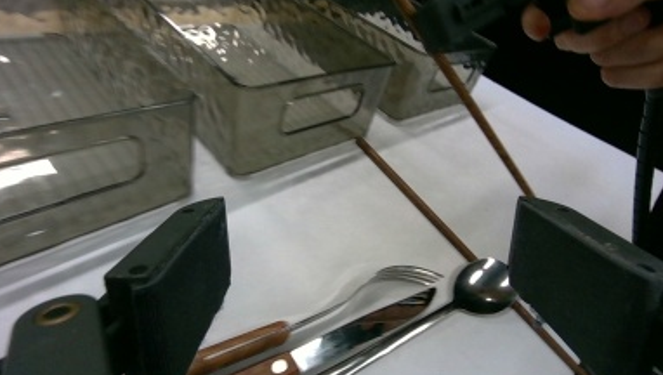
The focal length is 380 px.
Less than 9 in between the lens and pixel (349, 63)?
no

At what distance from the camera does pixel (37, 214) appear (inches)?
7.4 in

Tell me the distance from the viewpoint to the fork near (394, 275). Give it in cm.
24.4 cm

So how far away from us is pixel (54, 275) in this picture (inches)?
7.7 in

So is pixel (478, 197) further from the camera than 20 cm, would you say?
yes

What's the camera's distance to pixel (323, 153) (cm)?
33.1 cm

